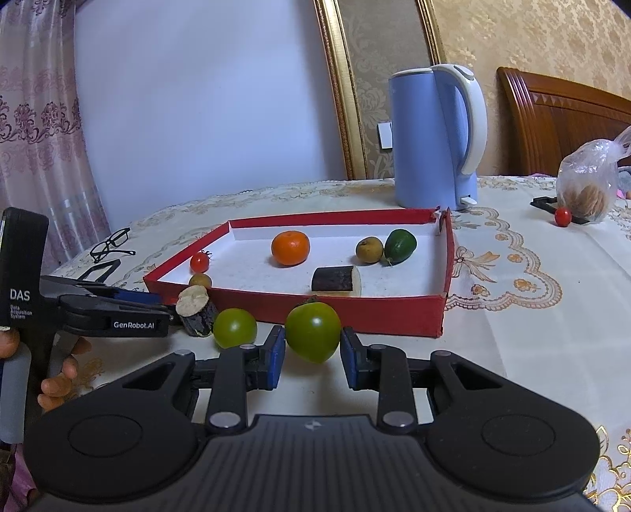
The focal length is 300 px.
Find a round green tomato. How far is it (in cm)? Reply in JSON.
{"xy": [312, 326], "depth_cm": 13.7}
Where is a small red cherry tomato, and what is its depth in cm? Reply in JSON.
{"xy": [562, 216], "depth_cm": 29.8}
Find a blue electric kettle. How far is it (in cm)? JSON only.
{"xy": [439, 109], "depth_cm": 36.9}
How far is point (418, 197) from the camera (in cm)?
44.1
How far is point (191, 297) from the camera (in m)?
0.248
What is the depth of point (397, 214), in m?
0.351
